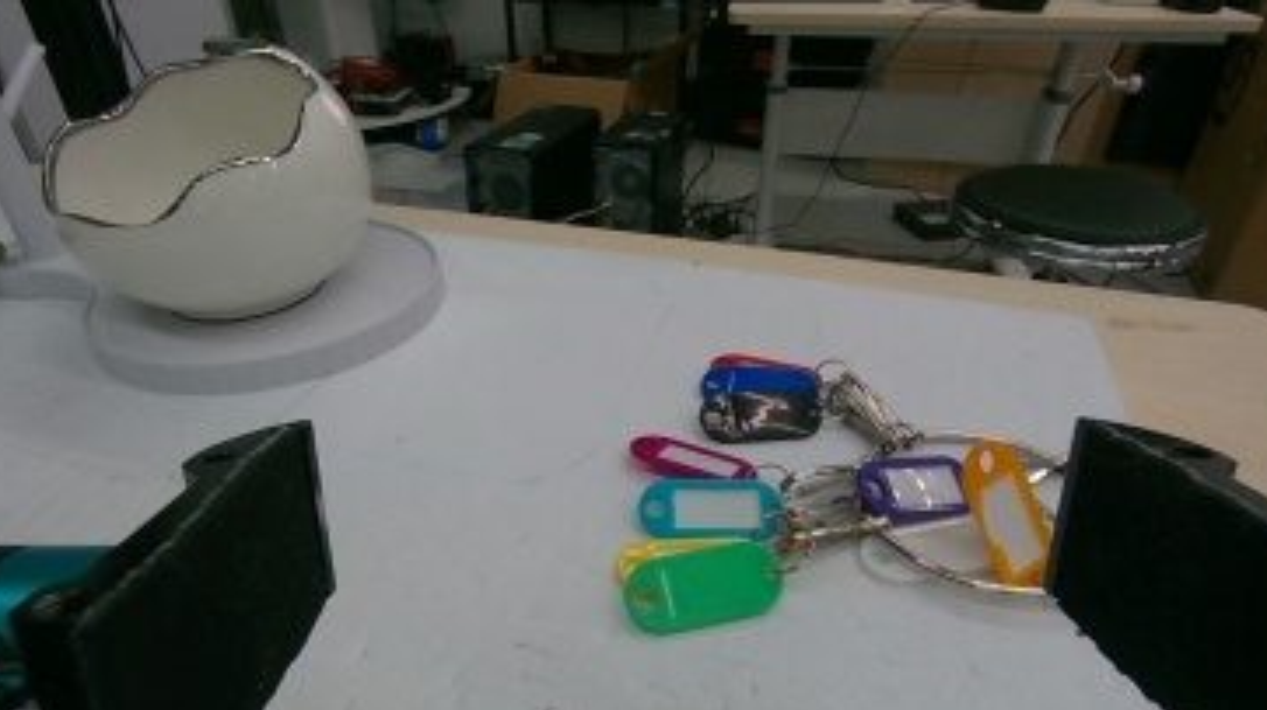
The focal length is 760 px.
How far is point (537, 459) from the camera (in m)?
0.282
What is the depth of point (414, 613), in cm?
22.4
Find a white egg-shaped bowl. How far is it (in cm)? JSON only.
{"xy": [204, 183], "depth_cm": 28.5}
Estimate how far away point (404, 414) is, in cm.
30.6
